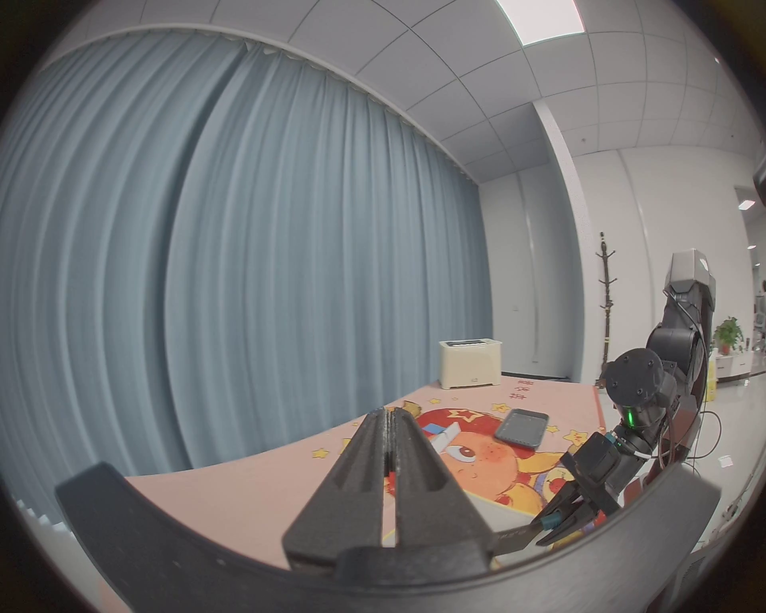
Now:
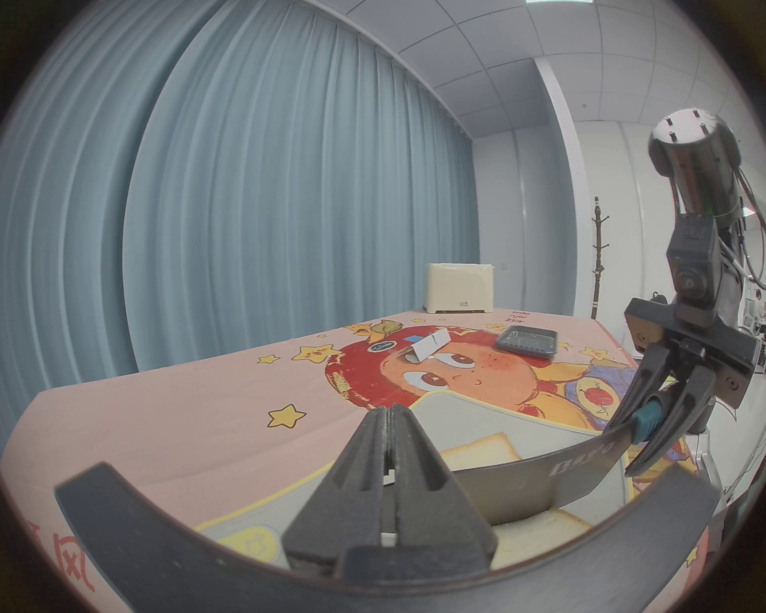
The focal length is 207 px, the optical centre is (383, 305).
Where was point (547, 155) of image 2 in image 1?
[552, 194]
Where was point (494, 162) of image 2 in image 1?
[501, 204]
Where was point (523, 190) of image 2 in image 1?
[530, 230]
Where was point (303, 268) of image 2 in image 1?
[329, 339]
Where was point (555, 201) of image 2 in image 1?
[561, 239]
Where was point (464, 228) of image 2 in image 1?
[475, 274]
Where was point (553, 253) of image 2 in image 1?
[563, 291]
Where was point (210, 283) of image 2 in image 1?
[247, 357]
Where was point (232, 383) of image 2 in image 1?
[304, 481]
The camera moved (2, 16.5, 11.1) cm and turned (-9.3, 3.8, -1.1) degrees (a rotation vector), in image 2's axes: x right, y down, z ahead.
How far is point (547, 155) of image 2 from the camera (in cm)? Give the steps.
Match in image 1: (552, 194)
Lens distortion: too large to triangulate
Estimated depth ≈ 190.5 cm
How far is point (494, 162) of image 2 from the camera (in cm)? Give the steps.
Match in image 1: (501, 204)
Lens distortion: too large to triangulate
Estimated depth ≈ 241.8 cm
